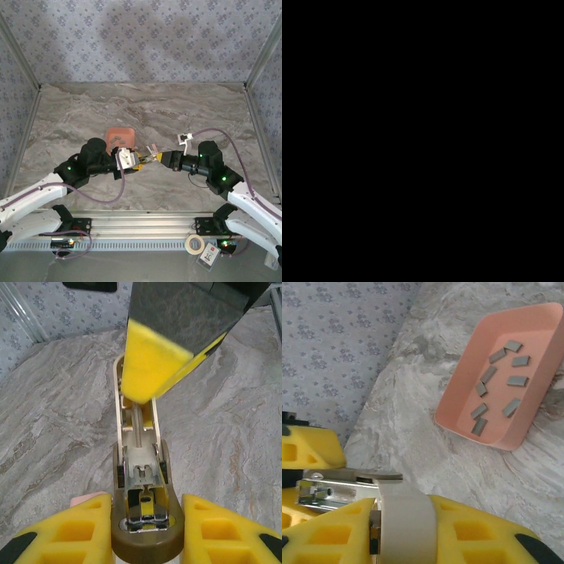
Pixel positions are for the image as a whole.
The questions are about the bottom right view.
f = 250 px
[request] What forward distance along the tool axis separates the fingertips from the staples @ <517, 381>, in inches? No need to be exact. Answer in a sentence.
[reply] The approach-axis offset between the TCP and the staples @ <517, 381> is 9 in.
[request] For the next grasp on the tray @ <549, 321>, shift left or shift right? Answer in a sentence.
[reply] For alignment with the tray @ <549, 321>, the direction of travel is right.
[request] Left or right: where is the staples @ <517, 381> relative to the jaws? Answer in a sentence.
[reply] The staples @ <517, 381> lies to the gripper's right.
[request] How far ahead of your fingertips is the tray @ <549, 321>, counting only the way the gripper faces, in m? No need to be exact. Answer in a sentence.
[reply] Only counting the approach direction, the tray @ <549, 321> is forward of the fingertip plane by 0.25 m.
